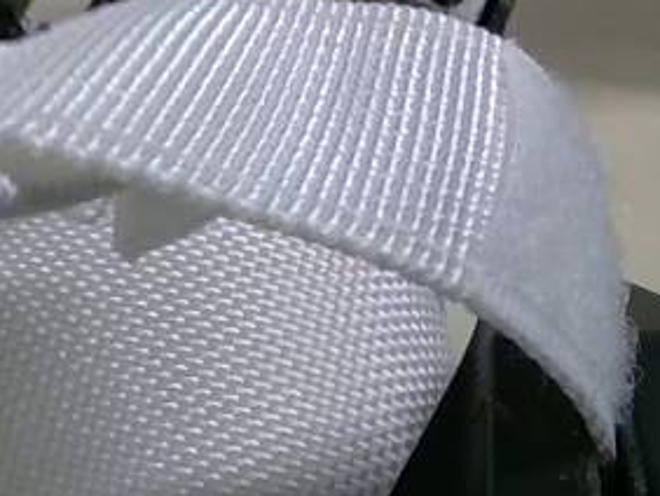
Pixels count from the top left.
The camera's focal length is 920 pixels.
Query: Determine the distance from point x=541, y=87 to point x=286, y=1. [mm]
Result: 22
Query: Determine the distance from point x=392, y=417 to point x=263, y=352. [mm]
Result: 16
Query: Determine the distance from point x=169, y=328 to point x=125, y=62. [mm]
Result: 45
Query: Point x=169, y=328 nearer to the lens than point x=286, y=1? Return a boolean.
Result: False
Query: Can you tell if point x=565, y=443 is more than 100mm away from the camera? Return a boolean.
Result: False
